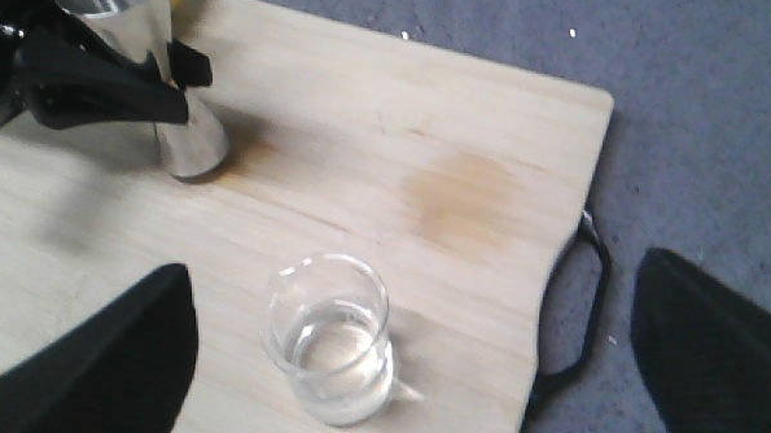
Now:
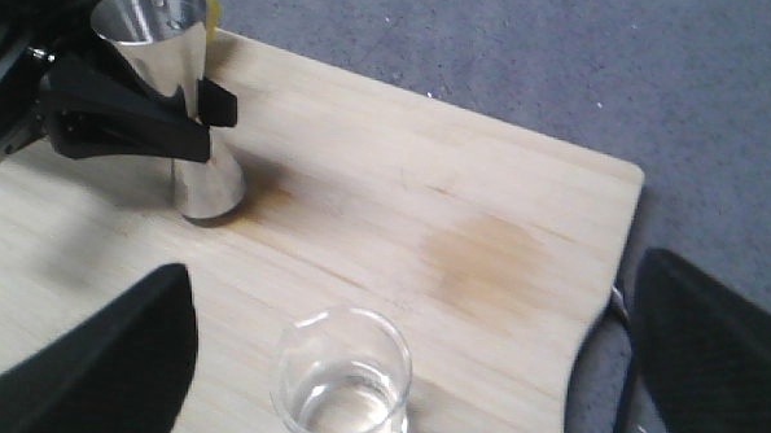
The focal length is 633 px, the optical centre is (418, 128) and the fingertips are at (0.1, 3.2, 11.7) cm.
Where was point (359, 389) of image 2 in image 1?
[346, 324]
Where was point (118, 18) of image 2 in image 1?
out of view
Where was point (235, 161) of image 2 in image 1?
[215, 118]
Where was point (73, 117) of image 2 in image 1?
[51, 90]
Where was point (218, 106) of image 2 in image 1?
[191, 68]
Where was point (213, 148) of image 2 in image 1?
[191, 109]
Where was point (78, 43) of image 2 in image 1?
[47, 14]
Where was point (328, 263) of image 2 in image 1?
[313, 210]
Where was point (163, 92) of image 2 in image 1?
[135, 59]
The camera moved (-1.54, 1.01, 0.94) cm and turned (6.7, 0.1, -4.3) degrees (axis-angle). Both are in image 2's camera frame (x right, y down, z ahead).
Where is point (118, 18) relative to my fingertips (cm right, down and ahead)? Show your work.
In image 1: out of view, so can't triangulate
Depth ≈ 27.8 cm
Right of the camera ≈ -13.0 cm
Down from the camera ≈ -4.8 cm
From the fingertips = (right, down, depth) - fingertips = (-13.0, -4.8, 27.8) - (0.1, 3.2, 11.7) = (-13.1, -8.0, 16.1) cm
If I closed now, would that point be between the fingertips? no
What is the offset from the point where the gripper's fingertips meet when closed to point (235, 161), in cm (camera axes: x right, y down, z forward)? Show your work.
In image 1: (215, 118)
Lens distortion: small
Corrected for the turn = (215, 118) rotated by (-6.7, -0.1, 4.3) degrees = (212, 177)
Parallax in x = 212 - 235 = -23 px
Pixels from centre = 212 - 418 = -206 px
Depth = (focal length · move right - pixels from centre · move ahead) / parallax = (633 · (-1.54) - (-206) · 0.94) / (-23) = (-974.82 - (-193.64)) / (-23) = -781.18 / (-23) = 34.0 cm
Right of the camera = (x - centre x) · depth / focal length = (235 - 418) · 34.0 / 633 = -9.8 cm
Down from the camera = (y - centre y) · depth / focal length = (161 - 128) · 34.0 / 633 = 1.8 cm
From the fingertips = (right, down, depth) - fingertips = (-9.8, 1.8, 34.0) - (0.1, 3.2, 11.7) = (-9.9, -1.4, 22.3) cm
If I closed now, would that point be between the fingertips? no
